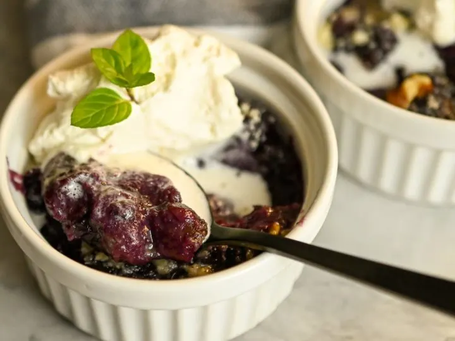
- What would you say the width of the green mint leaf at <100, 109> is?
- A grasp on the green mint leaf at <100, 109> requires a jaw opening of about 0.010 m.
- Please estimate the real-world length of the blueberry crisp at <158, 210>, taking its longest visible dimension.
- Lengthwise, the blueberry crisp at <158, 210> comes in at around 0.067 m.
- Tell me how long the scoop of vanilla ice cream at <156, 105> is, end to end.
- Along its longest axis, the scoop of vanilla ice cream at <156, 105> measures 0.060 m.
